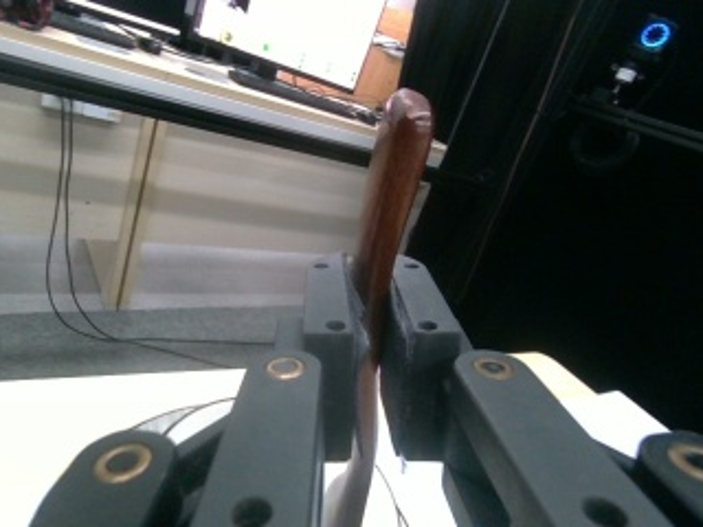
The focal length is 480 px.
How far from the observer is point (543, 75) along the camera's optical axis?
133.0 centimetres

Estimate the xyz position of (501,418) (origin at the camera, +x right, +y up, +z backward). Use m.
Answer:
(0.019, -0.020, -0.062)

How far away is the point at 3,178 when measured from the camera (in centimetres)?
105.5

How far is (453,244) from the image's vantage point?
1.532 m

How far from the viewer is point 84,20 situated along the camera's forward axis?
1247 millimetres

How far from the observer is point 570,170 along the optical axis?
4.765 ft

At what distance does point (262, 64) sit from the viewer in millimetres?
1630

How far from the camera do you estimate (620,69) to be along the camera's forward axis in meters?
1.314

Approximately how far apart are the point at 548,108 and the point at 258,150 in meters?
0.823

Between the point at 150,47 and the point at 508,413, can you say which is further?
the point at 150,47

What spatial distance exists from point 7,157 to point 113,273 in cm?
42.6

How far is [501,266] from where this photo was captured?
5.254ft

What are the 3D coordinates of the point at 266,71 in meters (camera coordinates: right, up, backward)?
(-0.300, 0.676, -1.656)

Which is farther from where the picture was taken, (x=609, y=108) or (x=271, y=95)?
(x=271, y=95)

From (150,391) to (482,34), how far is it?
1.249 m

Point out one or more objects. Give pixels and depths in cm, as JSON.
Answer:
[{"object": "handle", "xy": [392, 207], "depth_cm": 8.6}]

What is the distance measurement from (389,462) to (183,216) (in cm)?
120.3
